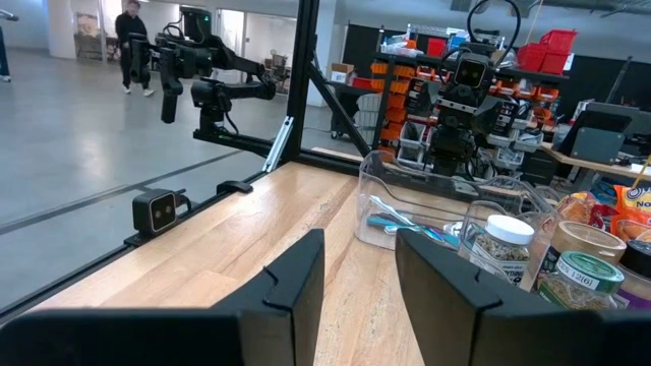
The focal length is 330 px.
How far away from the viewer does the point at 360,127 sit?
2.934m

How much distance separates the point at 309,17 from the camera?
2.291 ft

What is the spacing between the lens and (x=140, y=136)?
3.543 metres

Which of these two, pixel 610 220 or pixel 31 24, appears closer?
pixel 610 220

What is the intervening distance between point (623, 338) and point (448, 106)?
1.903 feet

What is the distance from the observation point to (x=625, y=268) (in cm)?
32.3

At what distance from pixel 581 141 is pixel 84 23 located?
600.5cm

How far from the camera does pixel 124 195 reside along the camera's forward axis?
2298mm

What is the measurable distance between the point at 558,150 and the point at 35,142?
4.199 meters

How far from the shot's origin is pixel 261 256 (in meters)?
0.418

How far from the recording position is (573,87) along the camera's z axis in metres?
4.064

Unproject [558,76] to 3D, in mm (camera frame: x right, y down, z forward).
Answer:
(1399, -652, 1978)

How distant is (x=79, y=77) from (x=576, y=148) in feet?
20.768

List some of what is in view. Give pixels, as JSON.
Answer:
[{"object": "person", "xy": [128, 24]}]

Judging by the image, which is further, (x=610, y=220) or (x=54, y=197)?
(x=54, y=197)

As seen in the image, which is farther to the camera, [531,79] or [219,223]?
[531,79]

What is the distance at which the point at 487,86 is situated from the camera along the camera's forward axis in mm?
561

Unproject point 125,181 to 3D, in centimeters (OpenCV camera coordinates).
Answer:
(-155.2, -2.1, 250.5)
